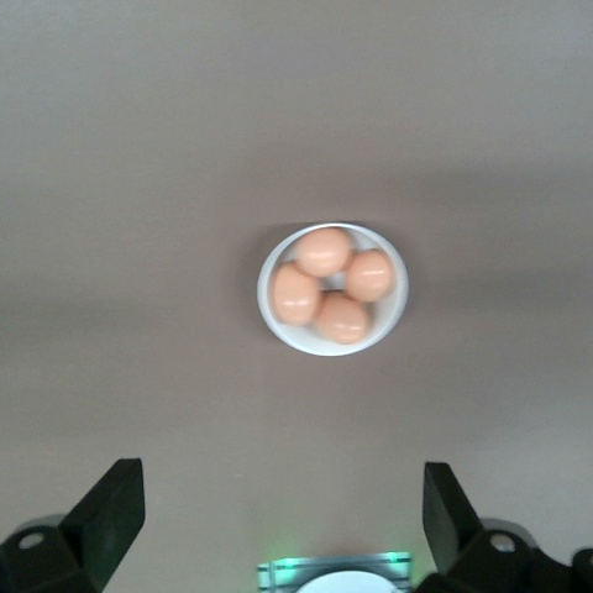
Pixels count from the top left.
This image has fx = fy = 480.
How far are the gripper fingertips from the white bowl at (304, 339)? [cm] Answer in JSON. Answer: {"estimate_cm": 24.8}
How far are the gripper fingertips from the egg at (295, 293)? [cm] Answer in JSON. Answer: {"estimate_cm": 23.1}
